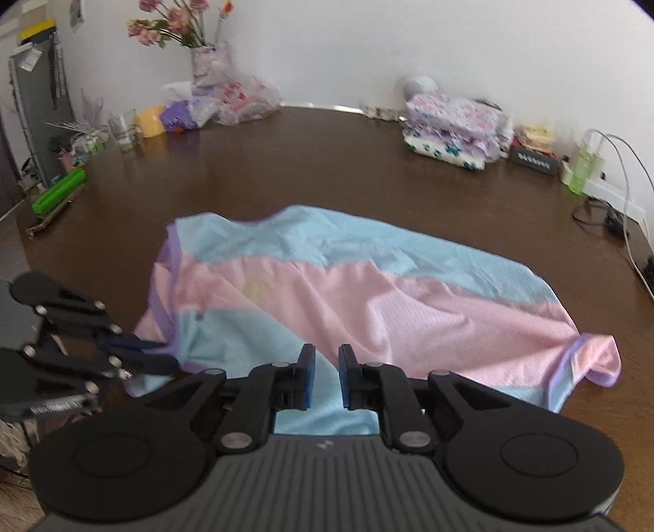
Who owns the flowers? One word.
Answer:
Unknown
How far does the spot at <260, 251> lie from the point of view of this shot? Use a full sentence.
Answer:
The camera is separated from the spot at <260, 251> by 300 millimeters.
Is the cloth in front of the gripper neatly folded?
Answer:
No, it is spread out loosely and wrinkled on the table.
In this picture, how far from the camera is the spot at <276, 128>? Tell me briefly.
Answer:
The depth of the spot at <276, 128> is 636 millimeters.
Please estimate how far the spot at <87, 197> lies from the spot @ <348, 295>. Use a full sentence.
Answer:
Going straight from the spot at <87, 197> to the spot @ <348, 295> covers 587 millimeters.
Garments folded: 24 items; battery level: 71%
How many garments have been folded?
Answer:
24 items have been folded.
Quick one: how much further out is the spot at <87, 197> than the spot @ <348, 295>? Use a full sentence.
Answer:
Compared with the spot @ <348, 295>, the spot at <87, 197> is farther from the lens by 213 millimeters.
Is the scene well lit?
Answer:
Yes, the scene is brightly and clearly lit.
